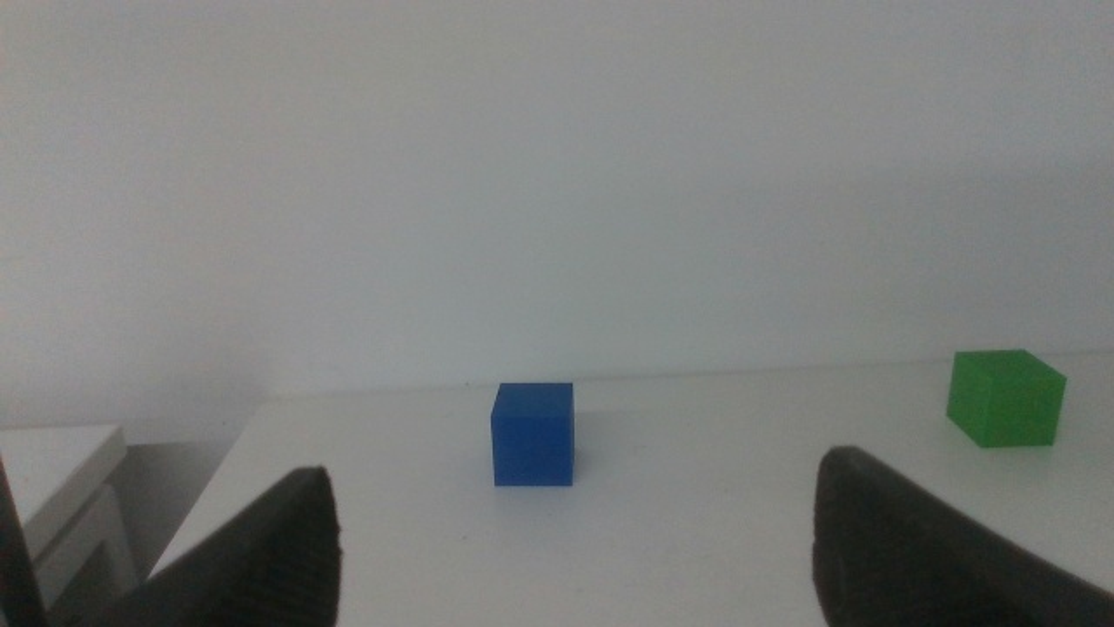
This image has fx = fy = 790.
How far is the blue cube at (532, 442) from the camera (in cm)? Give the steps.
Real size ≈ 6.7 cm
Edge pixels: (532, 384), (532, 485)
Size in the image = 485 - 384 = 101 px
Depth = focal length · real size / size in the image = 790 · 6.7 / 101 = 52.4 cm
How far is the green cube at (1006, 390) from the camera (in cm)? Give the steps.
Real size ≈ 6.8 cm
Edge pixels: (1006, 350), (1006, 444)
Size in the image = 444 - 350 = 94 px
Depth = focal length · real size / size in the image = 790 · 6.8 / 94 = 57.1 cm
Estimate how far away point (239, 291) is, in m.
0.636
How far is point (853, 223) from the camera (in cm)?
63.5
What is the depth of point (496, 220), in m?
0.623
